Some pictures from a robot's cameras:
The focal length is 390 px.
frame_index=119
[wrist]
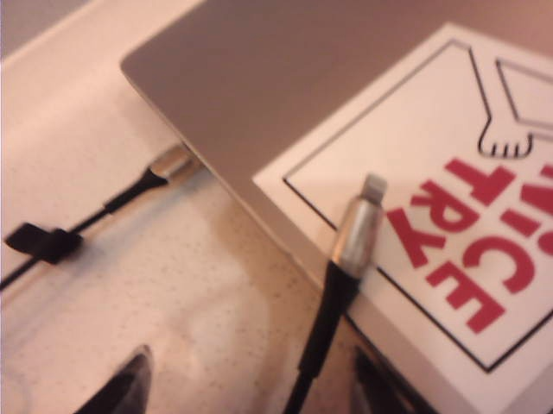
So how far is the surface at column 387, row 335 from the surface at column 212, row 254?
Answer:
Approx. 0.076 metres.
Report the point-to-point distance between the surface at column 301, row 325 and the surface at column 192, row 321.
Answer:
Approx. 0.038 metres.
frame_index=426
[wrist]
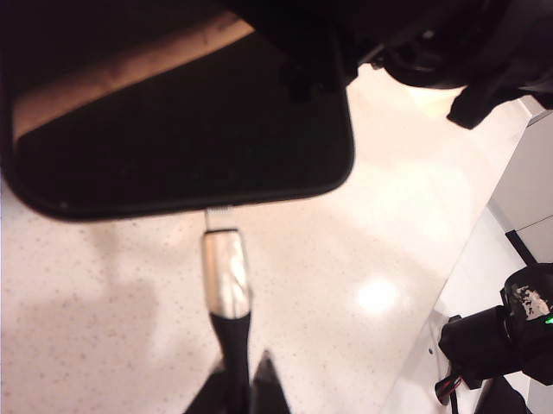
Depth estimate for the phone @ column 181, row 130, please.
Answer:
Approx. 0.083 metres.
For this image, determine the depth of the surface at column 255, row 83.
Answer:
Approx. 0.092 metres.
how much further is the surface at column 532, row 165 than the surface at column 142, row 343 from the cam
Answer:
Approx. 2.022 metres.
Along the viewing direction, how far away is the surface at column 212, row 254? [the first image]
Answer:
Approx. 0.146 metres.
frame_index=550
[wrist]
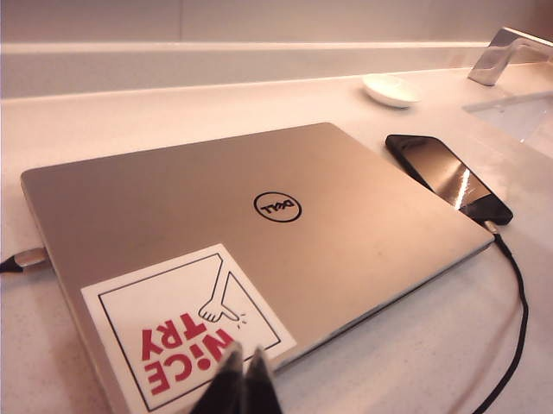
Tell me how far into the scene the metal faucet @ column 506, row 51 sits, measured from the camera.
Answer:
Approx. 0.782 metres.
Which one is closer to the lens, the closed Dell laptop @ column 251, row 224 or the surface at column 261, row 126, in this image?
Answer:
The closed Dell laptop @ column 251, row 224.
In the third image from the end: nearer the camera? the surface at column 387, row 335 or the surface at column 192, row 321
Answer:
The surface at column 387, row 335.
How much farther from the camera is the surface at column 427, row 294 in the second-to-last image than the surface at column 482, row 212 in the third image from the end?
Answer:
0.219 metres.
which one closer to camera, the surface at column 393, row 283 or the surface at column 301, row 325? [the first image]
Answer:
The surface at column 393, row 283.
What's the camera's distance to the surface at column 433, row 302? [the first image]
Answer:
Approx. 0.090 metres.
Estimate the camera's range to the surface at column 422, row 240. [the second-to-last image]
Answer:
Approx. 0.357 metres.
